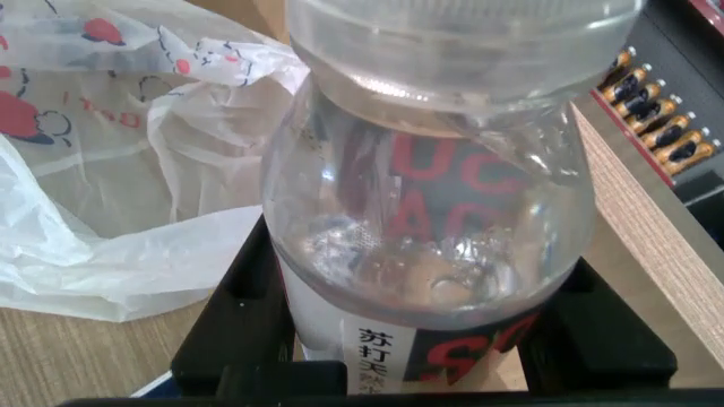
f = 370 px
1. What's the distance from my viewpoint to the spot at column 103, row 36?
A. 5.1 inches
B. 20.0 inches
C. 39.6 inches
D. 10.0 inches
D
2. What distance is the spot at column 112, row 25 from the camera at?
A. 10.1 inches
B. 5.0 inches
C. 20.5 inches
A
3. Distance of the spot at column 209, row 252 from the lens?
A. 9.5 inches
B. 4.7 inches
A
